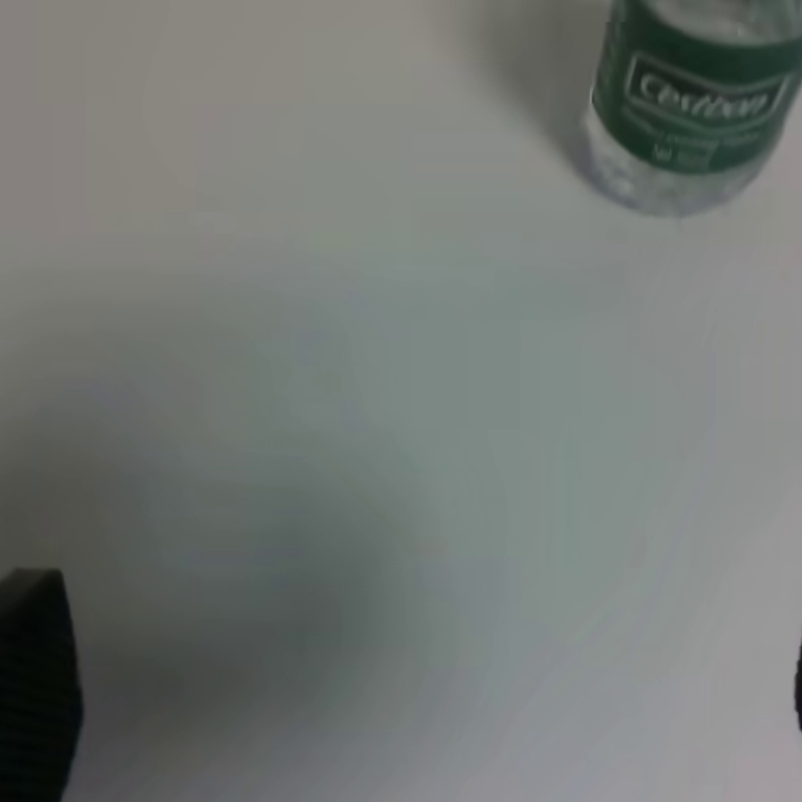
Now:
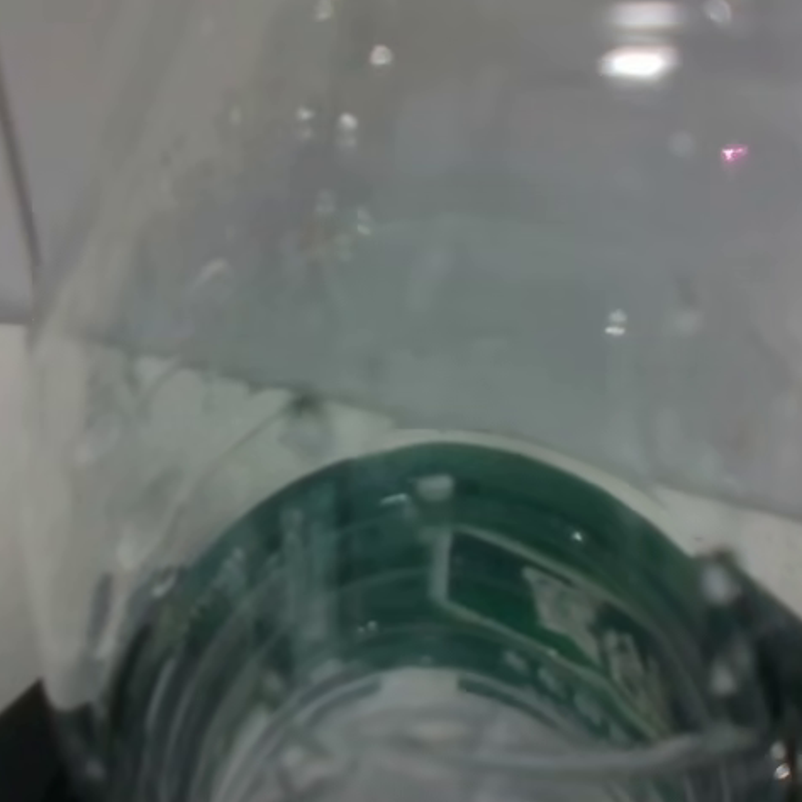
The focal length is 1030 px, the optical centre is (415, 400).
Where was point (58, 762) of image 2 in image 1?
on the gripper
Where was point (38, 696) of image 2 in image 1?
on the gripper
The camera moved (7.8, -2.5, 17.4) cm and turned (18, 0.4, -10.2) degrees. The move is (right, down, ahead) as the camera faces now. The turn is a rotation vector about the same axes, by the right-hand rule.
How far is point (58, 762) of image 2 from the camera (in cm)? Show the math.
Match in image 1: it moves with the camera, so can't triangulate
Estimated depth ≈ 9.8 cm
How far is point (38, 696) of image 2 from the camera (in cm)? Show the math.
Match in image 1: it moves with the camera, so can't triangulate
Estimated depth ≈ 9.6 cm
